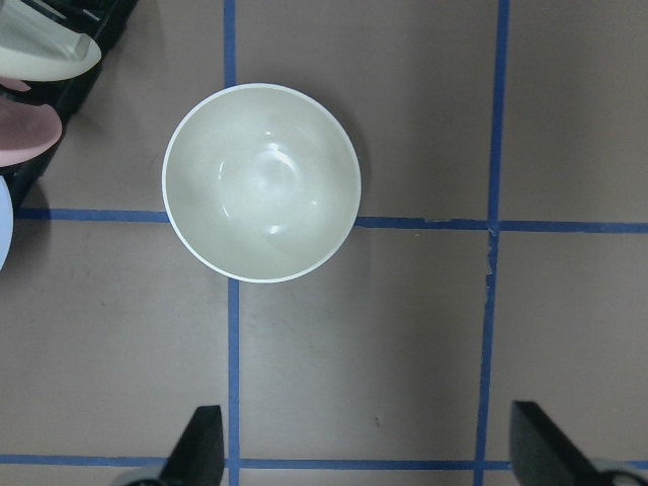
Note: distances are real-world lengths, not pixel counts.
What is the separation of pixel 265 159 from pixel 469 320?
24.3cm

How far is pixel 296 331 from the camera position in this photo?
446 millimetres

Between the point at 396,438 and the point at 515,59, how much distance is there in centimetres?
37.2

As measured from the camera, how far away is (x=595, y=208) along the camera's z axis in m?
0.436

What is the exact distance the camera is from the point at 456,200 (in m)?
0.433

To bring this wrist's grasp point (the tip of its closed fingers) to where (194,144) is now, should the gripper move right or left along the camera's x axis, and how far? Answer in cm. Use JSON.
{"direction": "left", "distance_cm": 11.8}

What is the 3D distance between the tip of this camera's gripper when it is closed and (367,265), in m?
0.283

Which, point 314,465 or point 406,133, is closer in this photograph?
point 406,133

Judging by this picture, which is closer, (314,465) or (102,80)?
(102,80)

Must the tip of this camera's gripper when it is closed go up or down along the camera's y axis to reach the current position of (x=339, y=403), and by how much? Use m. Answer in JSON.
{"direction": "down", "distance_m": 0.096}

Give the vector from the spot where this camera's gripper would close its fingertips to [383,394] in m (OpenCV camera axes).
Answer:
(0.042, 0.087, 0.294)

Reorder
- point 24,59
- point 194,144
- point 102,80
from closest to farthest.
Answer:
point 24,59, point 194,144, point 102,80

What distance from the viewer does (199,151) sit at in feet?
1.262

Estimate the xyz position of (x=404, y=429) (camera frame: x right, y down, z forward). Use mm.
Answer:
(76, 181, 460)

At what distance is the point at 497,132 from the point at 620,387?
0.278m

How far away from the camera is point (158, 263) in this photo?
1.426 feet

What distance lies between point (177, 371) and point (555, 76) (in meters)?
0.441

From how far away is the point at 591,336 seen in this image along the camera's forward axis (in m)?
0.452

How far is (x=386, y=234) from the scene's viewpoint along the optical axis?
0.436 m

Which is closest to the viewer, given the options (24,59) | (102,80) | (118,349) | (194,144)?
(24,59)

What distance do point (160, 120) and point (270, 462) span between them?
34.0 cm

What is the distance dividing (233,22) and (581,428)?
0.506 m

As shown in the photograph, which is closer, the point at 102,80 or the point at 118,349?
the point at 102,80

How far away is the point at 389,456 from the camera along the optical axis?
0.462 meters

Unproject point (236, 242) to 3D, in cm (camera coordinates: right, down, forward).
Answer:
(-7.9, -0.2, 41.1)

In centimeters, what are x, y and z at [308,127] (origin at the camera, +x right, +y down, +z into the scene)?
(-1.5, -9.6, 38.2)

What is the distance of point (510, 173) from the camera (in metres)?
0.430
